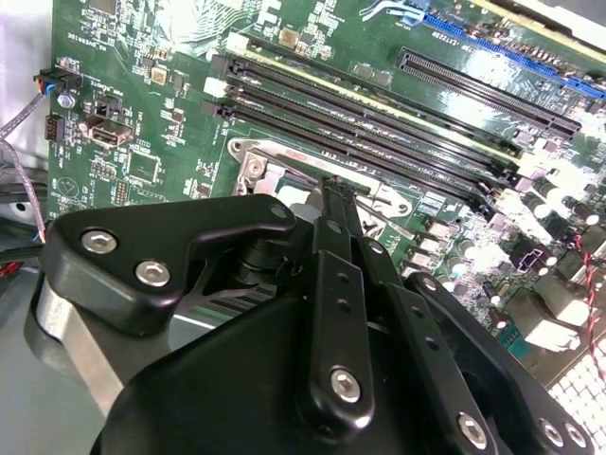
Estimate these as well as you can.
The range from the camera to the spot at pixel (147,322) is 7 cm.
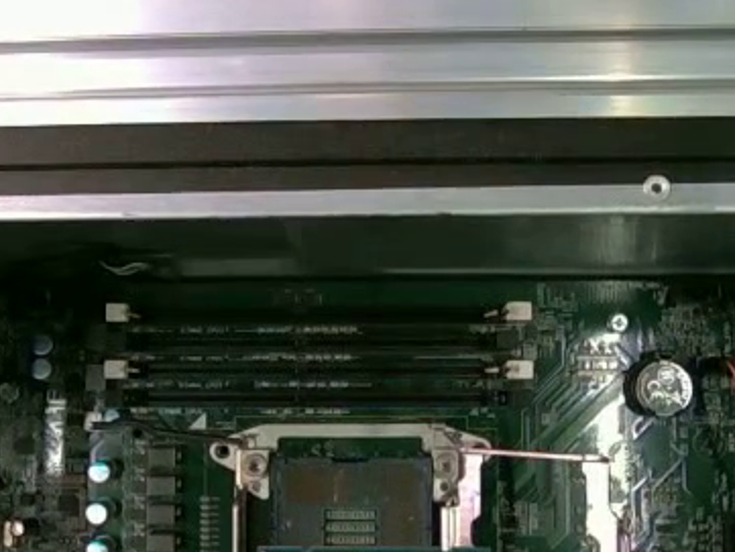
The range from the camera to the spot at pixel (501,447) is 29 cm.
